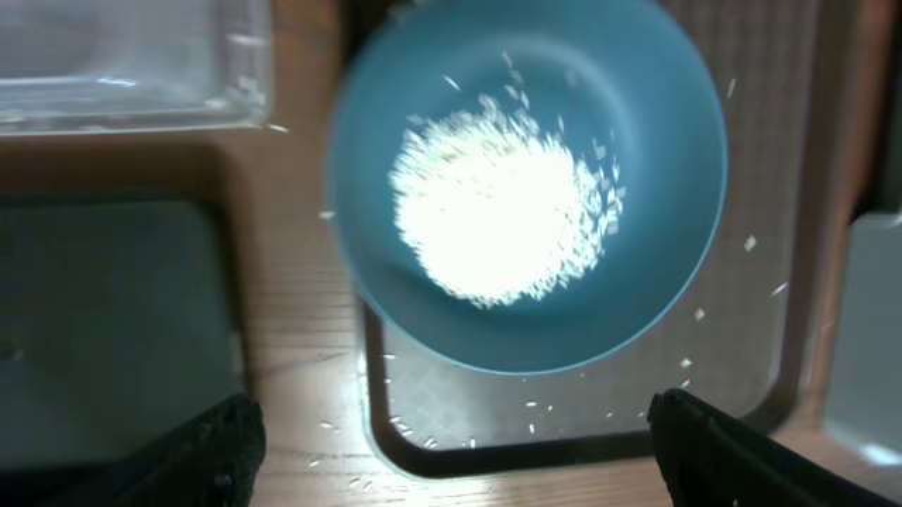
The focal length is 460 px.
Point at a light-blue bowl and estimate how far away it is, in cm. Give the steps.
Position in the image: (609, 62)
Edges: (329, 186), (725, 186)
Size in pixels = 725 - 329 = 396 px
Physical size ~ 20.8 cm
Depth = focal length * physical size / size in pixels = 460 * 20.8 / 396 = 24.2 cm
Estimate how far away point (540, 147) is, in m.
0.270
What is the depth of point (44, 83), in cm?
23.9
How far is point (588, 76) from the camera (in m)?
0.260
